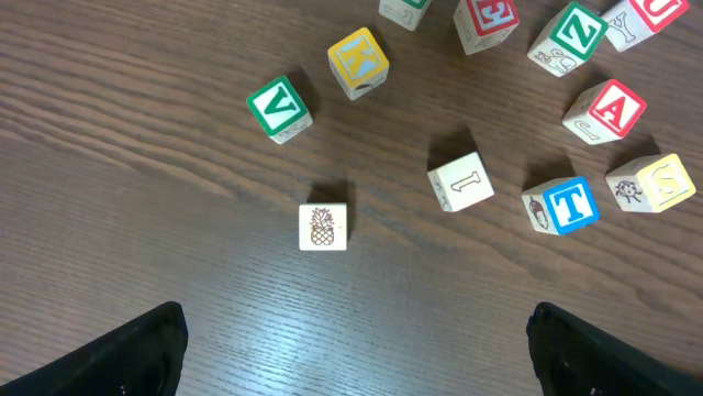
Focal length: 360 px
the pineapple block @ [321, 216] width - 1.2in
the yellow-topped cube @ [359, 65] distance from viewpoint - 9.0in
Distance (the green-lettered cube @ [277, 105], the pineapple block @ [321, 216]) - 3.0in
